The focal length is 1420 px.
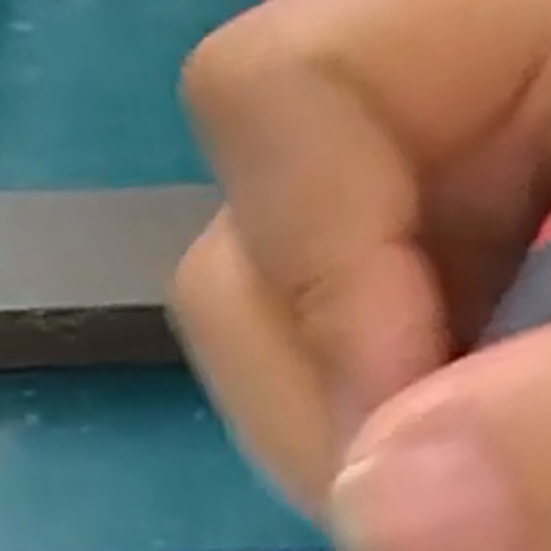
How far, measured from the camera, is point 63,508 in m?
0.253

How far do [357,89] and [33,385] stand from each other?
0.474ft

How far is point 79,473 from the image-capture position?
0.842 ft

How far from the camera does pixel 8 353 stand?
264 mm

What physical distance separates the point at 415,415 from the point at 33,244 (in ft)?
0.503

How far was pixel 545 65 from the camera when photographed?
14.7 centimetres

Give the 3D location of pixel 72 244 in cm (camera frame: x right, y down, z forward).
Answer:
(-3.9, -0.6, 26.9)

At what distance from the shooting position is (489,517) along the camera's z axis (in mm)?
127

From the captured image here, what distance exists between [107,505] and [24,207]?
61mm

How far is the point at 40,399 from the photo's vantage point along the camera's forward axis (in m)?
0.266

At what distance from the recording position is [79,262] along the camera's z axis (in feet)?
0.872

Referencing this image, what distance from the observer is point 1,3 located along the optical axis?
1.145 feet

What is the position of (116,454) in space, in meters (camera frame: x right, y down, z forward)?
(-0.029, 0.033, 0.260)

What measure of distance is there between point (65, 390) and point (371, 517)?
5.81 inches

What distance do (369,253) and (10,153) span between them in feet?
0.616

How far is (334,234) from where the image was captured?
5.49 inches

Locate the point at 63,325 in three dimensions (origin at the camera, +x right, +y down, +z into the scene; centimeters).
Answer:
(-3.9, 0.9, 26.2)
